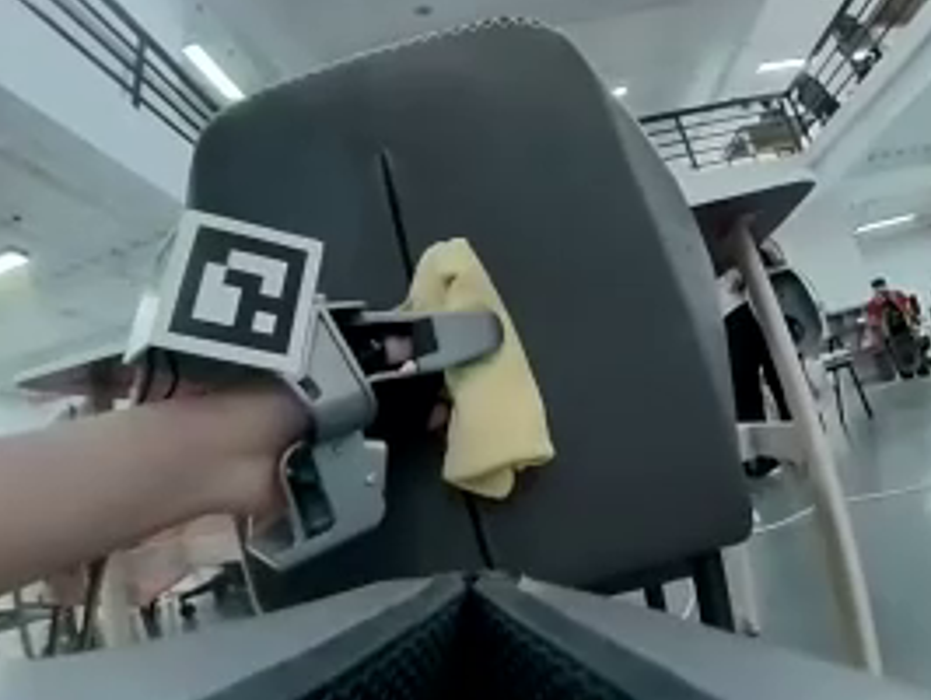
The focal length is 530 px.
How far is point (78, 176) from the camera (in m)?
2.90
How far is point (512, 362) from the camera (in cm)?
34.3
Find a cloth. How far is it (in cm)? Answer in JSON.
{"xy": [495, 439], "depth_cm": 31.7}
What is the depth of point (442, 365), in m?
0.30
